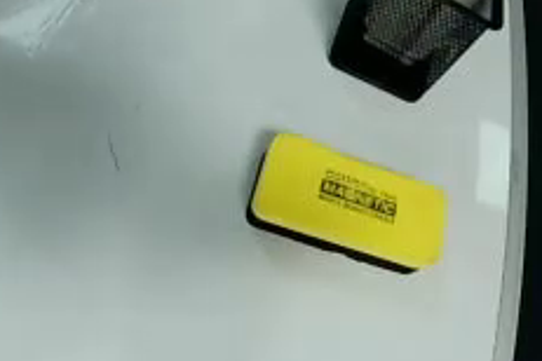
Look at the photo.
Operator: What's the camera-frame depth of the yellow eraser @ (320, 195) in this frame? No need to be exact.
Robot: 27 cm
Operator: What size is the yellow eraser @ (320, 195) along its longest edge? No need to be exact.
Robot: 11 cm
